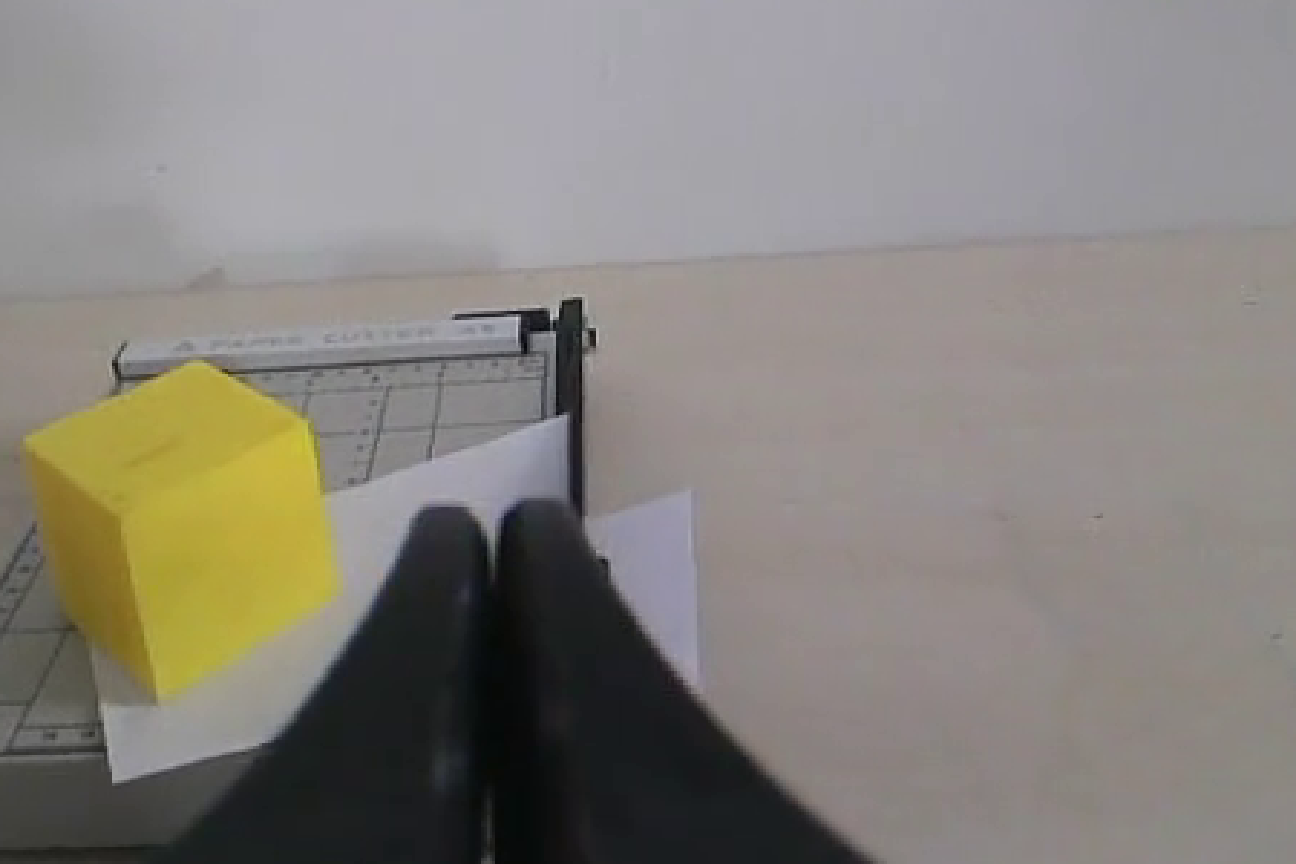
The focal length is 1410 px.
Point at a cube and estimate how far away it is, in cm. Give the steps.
Position in the image: (180, 522)
Opposite edges: (132, 390), (249, 653)
Apparent span = √((249 - 132)² + (653 - 390)²) = 288 px
Physical span ≈ 8.4 cm
Distance from the camera = focal length × physical span / apparent span = 1410 × 8.4 / 288 = 41.1 cm
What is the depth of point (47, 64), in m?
0.683
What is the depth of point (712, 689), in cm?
42.5
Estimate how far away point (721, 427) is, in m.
0.556
